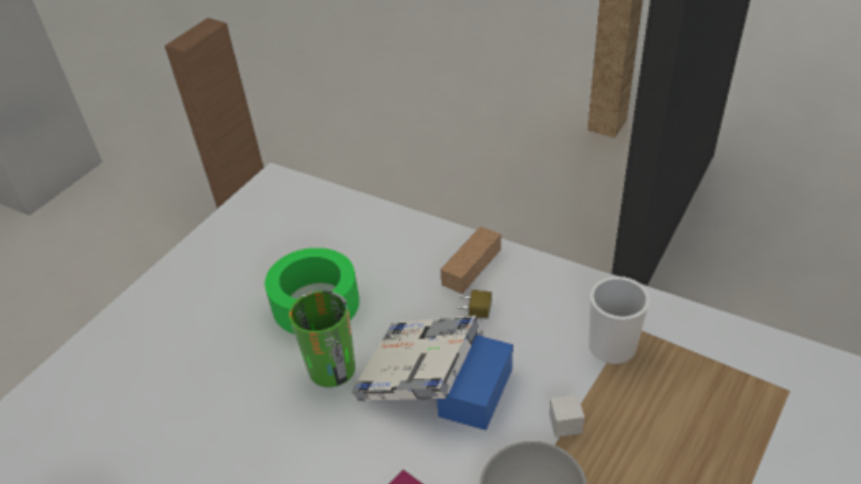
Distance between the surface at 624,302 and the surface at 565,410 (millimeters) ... 169
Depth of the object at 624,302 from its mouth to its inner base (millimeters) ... 82
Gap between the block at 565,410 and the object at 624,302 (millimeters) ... 81
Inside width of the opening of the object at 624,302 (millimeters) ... 61
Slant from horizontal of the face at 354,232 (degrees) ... 0
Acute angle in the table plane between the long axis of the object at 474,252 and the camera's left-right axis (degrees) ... 56
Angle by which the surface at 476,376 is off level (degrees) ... 0
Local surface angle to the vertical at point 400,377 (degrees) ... 65
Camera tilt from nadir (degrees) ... 48
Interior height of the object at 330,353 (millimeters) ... 97
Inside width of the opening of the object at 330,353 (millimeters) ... 59
